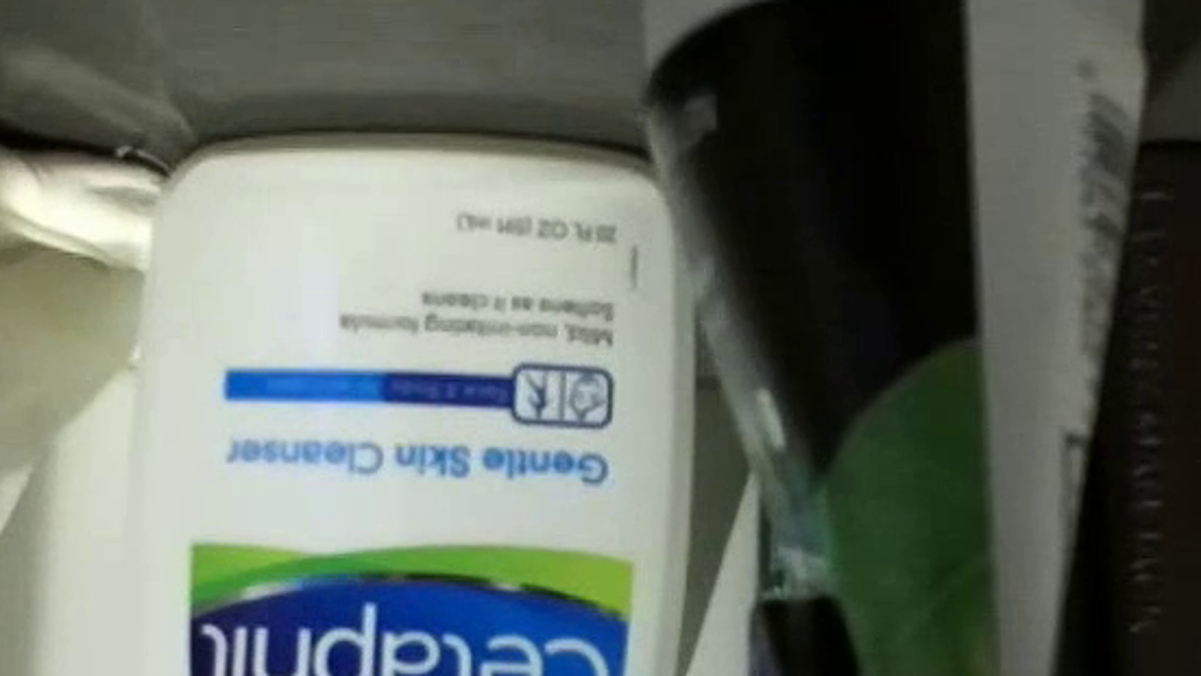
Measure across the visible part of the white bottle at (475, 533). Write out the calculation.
Physical size ~ 9.8 cm
Edge pixels: (144, 533), (685, 533)
Apparent size = 685 - 144 = 541 px
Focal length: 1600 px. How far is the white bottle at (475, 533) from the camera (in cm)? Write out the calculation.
Depth = focal length * physical size / apparent size = 1600 * 9.8 / 541 = 29.0 cm
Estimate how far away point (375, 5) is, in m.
0.236
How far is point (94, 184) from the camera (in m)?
0.302
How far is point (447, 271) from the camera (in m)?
0.285
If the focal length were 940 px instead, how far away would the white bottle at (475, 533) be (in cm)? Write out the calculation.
Depth = focal length * physical size / apparent size = 940 * 9.8 / 541 = 17.0 cm
